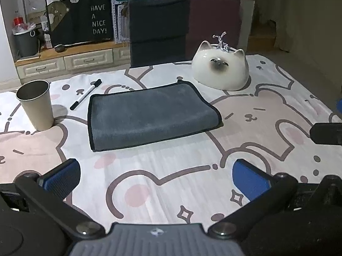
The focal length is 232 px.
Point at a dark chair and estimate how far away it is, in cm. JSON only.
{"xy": [158, 30], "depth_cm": 130.6}
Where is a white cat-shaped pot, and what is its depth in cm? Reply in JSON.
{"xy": [221, 69], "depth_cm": 61.7}
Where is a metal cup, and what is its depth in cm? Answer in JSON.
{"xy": [35, 104], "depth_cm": 45.5}
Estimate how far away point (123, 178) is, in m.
0.415
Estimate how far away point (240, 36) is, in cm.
249.7
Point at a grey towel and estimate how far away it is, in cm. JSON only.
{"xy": [149, 114], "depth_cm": 54.5}
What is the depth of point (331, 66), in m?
2.073
